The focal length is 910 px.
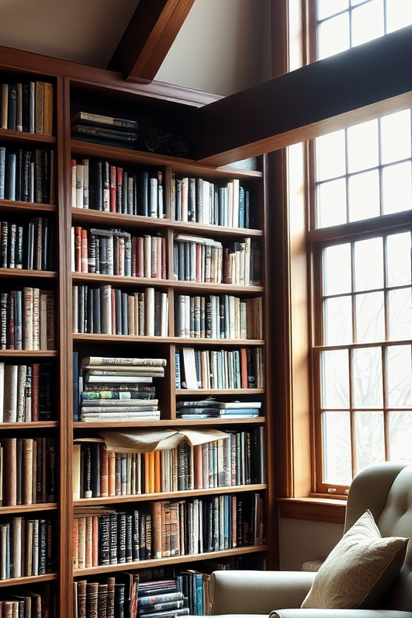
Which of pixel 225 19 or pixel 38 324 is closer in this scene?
pixel 38 324

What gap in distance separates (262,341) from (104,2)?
72.3 inches

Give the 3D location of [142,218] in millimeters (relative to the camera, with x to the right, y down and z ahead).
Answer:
(-301, -431, 4387)

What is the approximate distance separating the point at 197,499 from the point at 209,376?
619 mm

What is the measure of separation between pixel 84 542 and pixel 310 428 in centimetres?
133

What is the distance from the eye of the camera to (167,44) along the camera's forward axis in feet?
14.2

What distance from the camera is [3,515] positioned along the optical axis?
4.03 meters

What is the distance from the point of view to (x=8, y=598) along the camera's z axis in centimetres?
398

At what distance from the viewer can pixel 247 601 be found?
3.56 m

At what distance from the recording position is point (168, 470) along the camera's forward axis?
4.41 m

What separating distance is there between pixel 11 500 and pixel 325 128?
2111 mm

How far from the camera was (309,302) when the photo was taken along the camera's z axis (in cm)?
482

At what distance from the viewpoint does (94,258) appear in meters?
4.28

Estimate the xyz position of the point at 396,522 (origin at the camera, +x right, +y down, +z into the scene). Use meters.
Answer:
(0.73, 0.82, 3.44)

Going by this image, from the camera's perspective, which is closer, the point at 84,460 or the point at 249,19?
the point at 84,460

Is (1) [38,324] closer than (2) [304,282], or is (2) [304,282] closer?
(1) [38,324]

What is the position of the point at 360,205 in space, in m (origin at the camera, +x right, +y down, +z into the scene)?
(0.78, -0.52, 4.54)

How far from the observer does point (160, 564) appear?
4.35m

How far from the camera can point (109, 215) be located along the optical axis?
430 cm

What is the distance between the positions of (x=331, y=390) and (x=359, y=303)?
49 centimetres

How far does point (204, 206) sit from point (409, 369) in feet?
4.37
